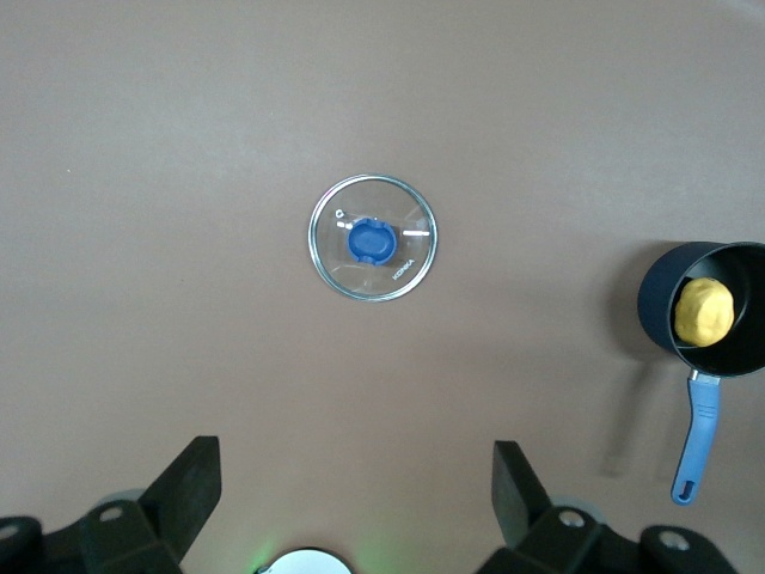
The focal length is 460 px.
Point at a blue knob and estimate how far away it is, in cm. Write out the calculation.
Location: (373, 244)
Edge pixels: (348, 235), (395, 247)
Size in pixels = sqrt((395 - 348)^2 + (247 - 235)^2) = 49 px
Physical size: about 6.0 cm
Depth = focal length * physical size / size in pixels = 460 * 6.0 / 49 = 56.3 cm
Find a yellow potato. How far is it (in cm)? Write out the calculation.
Location: (705, 305)
Edge pixels: (704, 278), (704, 346)
Size in pixels = 346 - 278 = 68 px
Physical size: about 8.7 cm
Depth = focal length * physical size / size in pixels = 460 * 8.7 / 68 = 58.9 cm
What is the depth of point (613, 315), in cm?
64.6
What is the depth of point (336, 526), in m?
0.71
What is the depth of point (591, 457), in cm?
68.4
